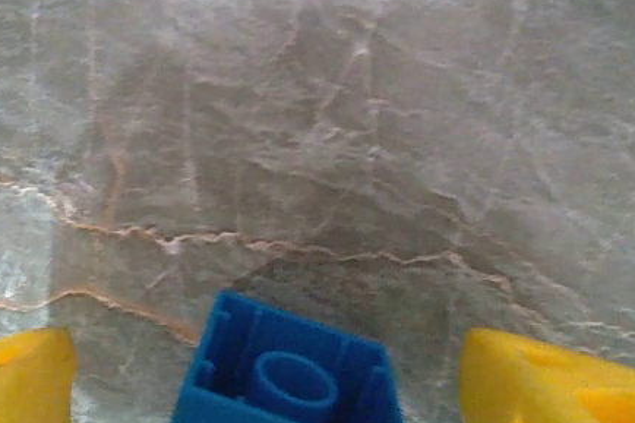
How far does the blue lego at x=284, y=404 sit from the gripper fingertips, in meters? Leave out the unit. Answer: 0.016
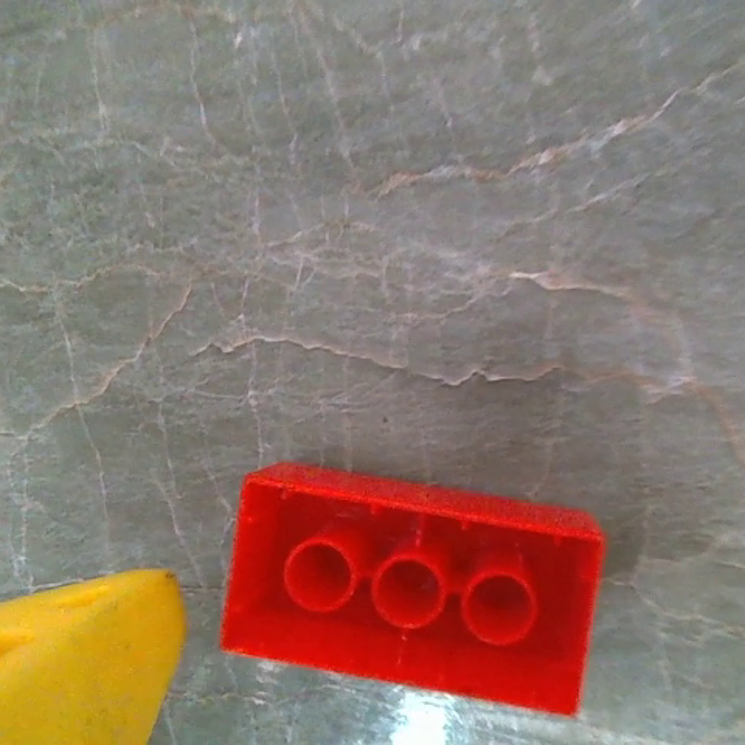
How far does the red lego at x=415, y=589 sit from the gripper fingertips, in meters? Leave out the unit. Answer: 0.020
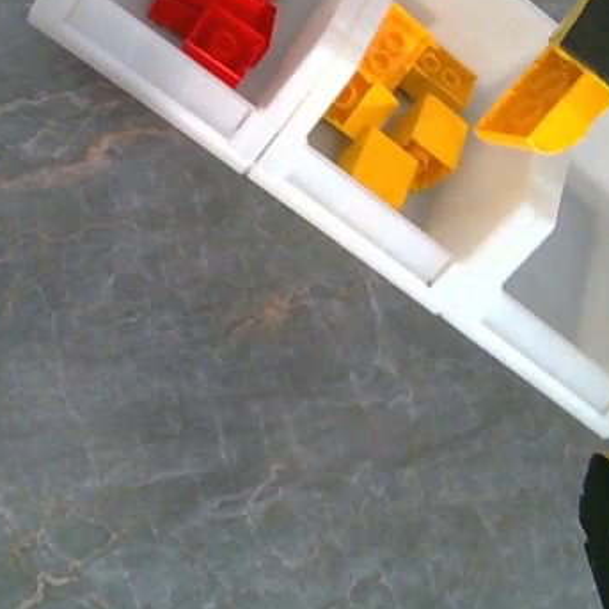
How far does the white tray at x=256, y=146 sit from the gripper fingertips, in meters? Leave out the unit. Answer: 0.239
